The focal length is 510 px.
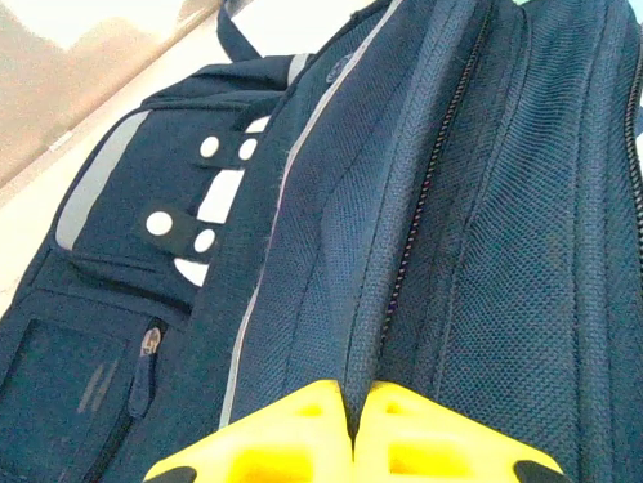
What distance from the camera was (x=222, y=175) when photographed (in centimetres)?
31.1

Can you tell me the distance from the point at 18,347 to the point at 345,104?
0.906 ft

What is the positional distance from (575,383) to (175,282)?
0.243 metres

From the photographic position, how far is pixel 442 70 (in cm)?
11.1

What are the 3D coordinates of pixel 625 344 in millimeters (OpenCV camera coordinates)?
(57, 19, 92)

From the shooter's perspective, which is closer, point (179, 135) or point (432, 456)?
point (432, 456)

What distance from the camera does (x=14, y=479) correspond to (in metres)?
0.285

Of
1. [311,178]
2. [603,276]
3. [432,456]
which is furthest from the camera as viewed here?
[311,178]

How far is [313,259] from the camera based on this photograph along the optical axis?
13.1 centimetres

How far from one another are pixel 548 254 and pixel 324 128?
0.238 feet

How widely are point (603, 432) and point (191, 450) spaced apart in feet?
0.224

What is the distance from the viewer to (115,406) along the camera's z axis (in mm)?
281

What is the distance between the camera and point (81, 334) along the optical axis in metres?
0.305

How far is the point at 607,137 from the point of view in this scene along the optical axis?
105mm

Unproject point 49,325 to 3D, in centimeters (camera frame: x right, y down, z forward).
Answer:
(-16.4, 5.0, 31.4)

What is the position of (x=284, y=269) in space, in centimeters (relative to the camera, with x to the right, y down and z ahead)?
(-1.0, 0.8, 13.8)

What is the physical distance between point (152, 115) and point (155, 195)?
0.064 meters

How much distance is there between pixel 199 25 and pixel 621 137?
1.616 feet

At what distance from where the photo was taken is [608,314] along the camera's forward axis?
9.4 cm

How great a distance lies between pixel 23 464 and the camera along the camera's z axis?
288 millimetres

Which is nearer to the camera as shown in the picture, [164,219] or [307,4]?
[164,219]

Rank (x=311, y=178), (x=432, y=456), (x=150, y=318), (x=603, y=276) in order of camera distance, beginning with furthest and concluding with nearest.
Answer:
(x=150, y=318) > (x=311, y=178) > (x=603, y=276) > (x=432, y=456)

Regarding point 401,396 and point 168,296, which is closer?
point 401,396
